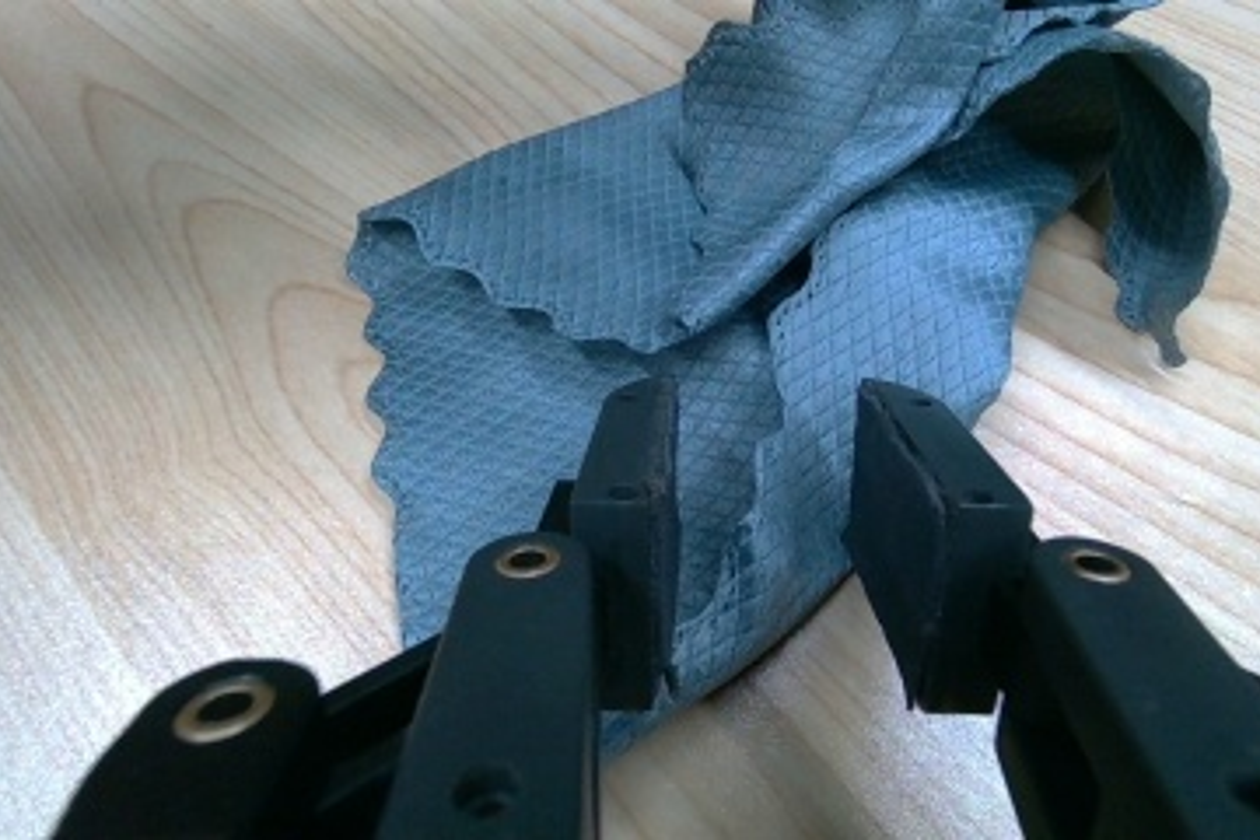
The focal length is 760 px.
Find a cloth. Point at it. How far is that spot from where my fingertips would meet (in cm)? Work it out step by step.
Where the fingertips would meet: at (766, 464), depth ≈ 11.2 cm
Cloth: at (754, 236), depth ≈ 11.5 cm
Ahead = object depth − fingertip depth = 11.5 − 11.2 = 0.3 cm
Right of the fingertips ≈ -0.1 cm
Down from the fingertips ≈ -3.4 cm
Distance = √(ahead² + right² + down²) = √(0.3² + (-0.1)² + (-3.4)²) = 3.4 cm
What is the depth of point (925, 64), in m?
0.109
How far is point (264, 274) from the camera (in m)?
0.133
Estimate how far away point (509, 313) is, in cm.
11.9
